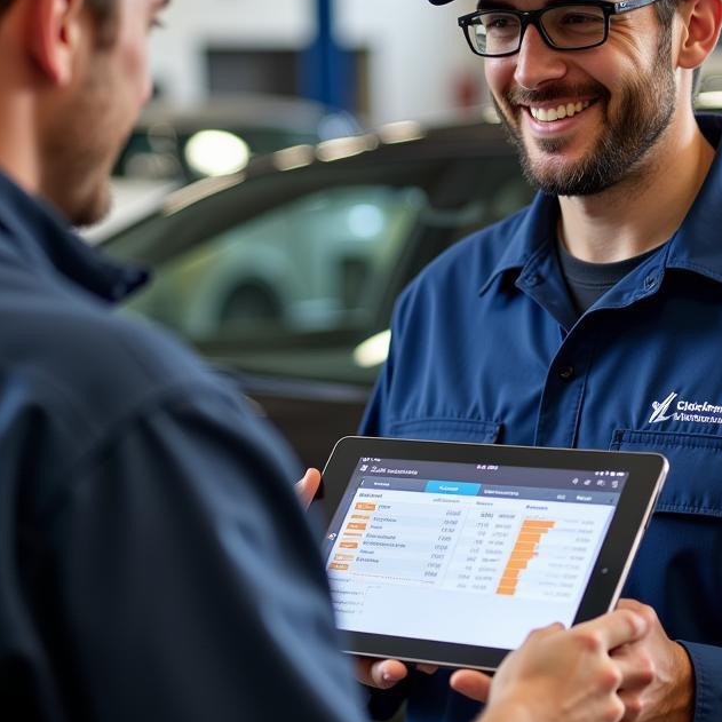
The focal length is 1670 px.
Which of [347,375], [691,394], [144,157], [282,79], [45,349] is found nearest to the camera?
[45,349]

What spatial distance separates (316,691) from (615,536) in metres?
0.57

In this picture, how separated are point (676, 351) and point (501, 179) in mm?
1718

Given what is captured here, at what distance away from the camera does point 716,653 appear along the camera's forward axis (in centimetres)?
165

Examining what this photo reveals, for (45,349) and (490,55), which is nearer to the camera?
(45,349)

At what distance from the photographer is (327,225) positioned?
739cm

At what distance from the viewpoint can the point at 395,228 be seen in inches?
274

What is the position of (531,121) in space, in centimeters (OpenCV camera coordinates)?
(21, -29, 201)

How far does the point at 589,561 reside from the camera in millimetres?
1542

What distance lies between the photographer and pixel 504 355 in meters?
2.01

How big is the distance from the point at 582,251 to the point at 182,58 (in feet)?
57.2

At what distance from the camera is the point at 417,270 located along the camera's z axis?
3.60 m

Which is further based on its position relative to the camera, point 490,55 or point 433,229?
point 433,229

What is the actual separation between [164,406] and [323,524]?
806mm

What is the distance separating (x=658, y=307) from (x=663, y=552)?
0.28 metres

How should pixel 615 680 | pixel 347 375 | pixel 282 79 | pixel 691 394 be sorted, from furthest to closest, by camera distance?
pixel 282 79
pixel 347 375
pixel 691 394
pixel 615 680

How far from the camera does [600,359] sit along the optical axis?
74.5 inches

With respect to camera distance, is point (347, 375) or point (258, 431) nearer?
point (258, 431)

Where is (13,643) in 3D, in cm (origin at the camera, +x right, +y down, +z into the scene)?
(-20, 16, 97)

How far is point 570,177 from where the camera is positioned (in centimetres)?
196

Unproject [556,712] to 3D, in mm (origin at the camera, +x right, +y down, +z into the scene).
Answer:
(153, 275, 1314)

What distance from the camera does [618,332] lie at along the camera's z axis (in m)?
1.89

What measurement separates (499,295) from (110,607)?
115 cm
